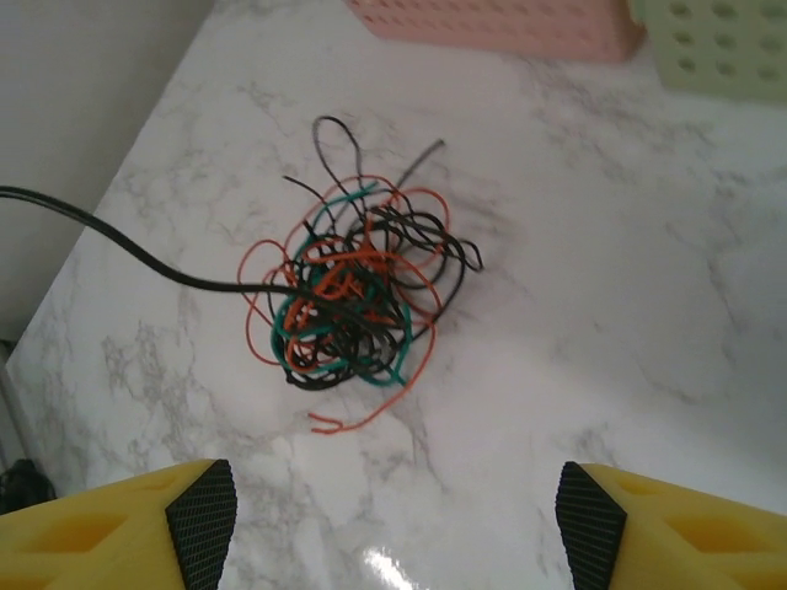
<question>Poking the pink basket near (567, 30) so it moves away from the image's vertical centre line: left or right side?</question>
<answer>left</answer>
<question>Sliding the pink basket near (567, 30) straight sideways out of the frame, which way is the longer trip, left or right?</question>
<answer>left</answer>
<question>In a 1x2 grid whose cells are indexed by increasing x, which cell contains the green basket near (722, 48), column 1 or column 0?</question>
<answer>column 1</answer>
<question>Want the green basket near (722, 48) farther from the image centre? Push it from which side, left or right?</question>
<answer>left</answer>
